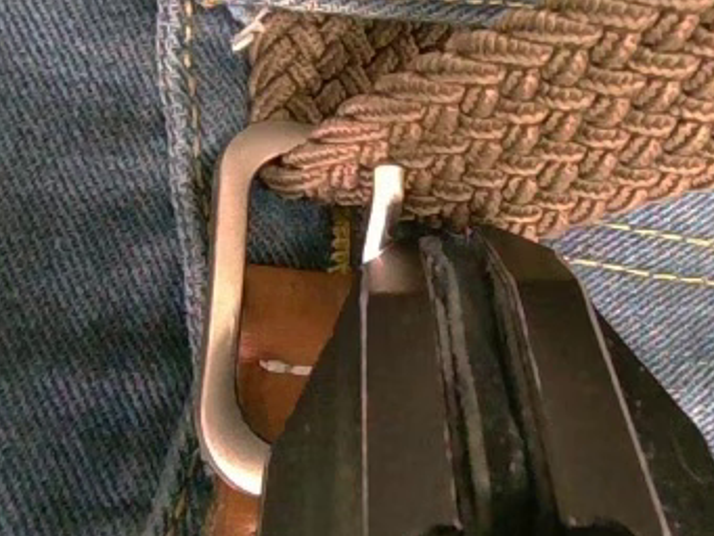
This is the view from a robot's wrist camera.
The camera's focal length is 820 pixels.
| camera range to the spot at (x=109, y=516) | 0.100 meters |
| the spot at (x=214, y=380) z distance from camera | 0.094 meters |
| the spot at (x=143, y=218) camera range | 0.102 meters |
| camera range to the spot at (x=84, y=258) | 0.100 meters |
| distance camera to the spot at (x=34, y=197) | 0.100 meters |
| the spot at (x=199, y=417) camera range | 0.093 meters |
